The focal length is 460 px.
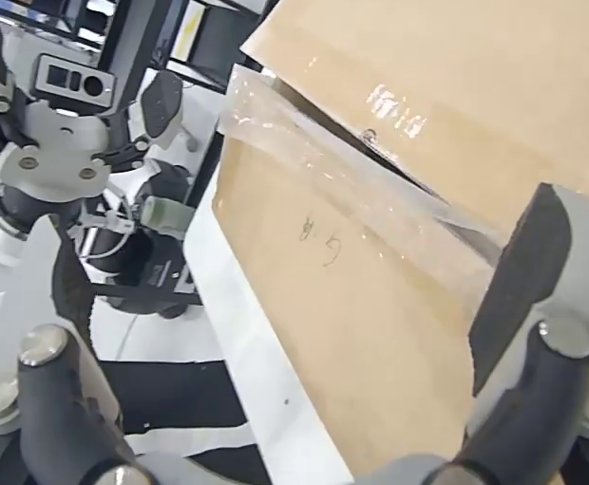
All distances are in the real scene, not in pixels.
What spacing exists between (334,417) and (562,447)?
17.0 cm

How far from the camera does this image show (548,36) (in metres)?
0.150

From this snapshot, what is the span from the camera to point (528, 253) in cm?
8.9

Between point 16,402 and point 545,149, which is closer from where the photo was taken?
point 16,402

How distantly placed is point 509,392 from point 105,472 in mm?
59

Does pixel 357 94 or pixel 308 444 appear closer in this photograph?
pixel 357 94

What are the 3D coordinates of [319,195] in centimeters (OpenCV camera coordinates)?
(1.3, -2.3, 25.6)

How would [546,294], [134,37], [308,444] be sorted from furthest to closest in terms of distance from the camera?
[134,37] > [308,444] > [546,294]

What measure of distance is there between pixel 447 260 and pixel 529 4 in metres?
0.102

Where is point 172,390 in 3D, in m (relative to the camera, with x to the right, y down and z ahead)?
(-0.244, 0.299, 0.992)

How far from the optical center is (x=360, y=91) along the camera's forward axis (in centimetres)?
21.2

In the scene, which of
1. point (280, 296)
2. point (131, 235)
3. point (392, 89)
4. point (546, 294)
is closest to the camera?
point (546, 294)

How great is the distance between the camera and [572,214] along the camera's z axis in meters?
0.084

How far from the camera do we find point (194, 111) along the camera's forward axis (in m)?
2.004

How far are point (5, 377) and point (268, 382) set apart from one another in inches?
17.84

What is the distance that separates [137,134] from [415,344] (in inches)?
9.47

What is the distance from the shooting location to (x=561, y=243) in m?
0.082

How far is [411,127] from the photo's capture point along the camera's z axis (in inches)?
6.94

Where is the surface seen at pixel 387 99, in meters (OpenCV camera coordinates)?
(0.040, -0.060, 0.193)

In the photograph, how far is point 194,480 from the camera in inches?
2.65

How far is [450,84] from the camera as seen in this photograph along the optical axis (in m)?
0.168

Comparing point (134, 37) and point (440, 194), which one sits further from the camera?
point (134, 37)

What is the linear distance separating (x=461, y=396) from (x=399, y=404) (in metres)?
0.031
